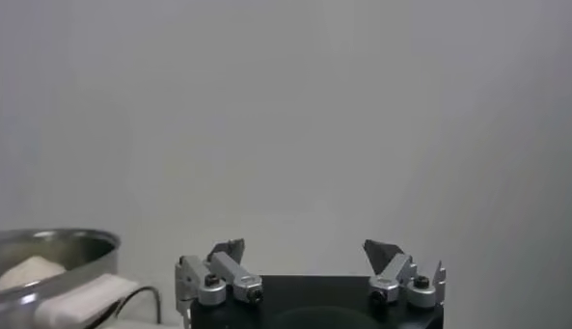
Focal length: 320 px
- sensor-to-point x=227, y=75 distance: 53.0 cm
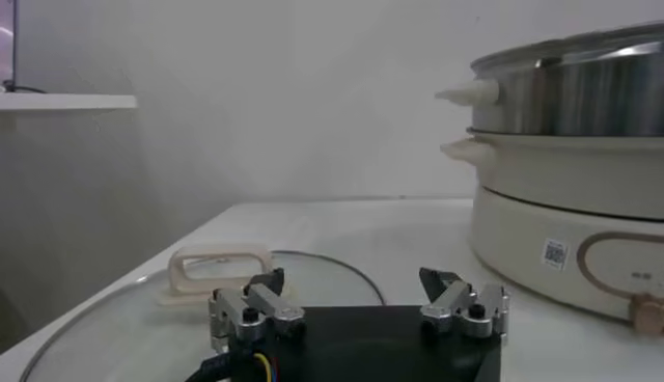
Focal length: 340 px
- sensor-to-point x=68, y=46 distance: 69.4 cm
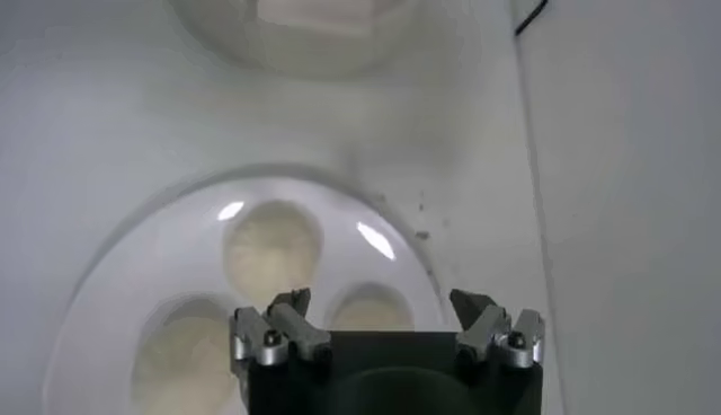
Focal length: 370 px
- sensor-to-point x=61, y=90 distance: 32.2 cm
